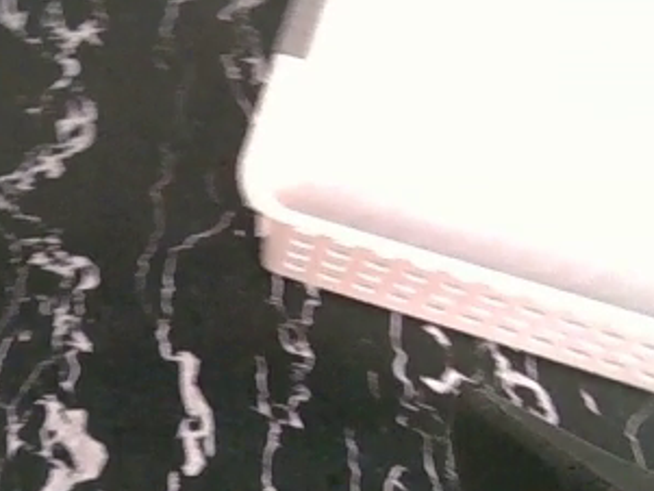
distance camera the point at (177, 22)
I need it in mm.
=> approximately 420 mm
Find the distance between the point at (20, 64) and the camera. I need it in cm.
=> approximately 40.1 cm
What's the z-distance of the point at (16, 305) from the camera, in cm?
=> approximately 35.9 cm
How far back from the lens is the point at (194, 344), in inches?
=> approximately 14.3 in
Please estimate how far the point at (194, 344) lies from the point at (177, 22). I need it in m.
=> approximately 0.163 m
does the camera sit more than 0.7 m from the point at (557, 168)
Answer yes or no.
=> no
